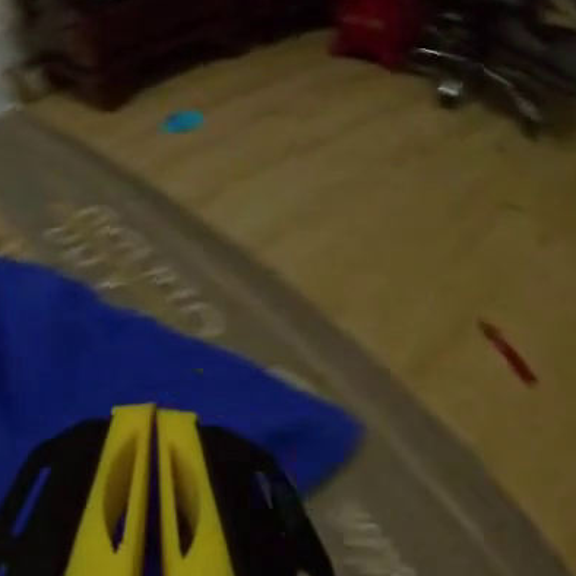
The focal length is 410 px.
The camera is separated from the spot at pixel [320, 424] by 0.27 metres.
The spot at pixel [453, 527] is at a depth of 0.23 metres.
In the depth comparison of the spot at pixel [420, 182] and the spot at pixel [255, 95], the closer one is the spot at pixel [420, 182].
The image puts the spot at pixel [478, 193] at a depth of 1.31 metres.
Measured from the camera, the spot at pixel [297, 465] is 0.25 metres away.
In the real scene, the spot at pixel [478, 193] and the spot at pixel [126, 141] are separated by 1.20 metres, point to point.
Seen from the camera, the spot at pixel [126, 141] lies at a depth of 1.47 metres.
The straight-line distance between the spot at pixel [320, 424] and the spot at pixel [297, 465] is 0.03 metres.
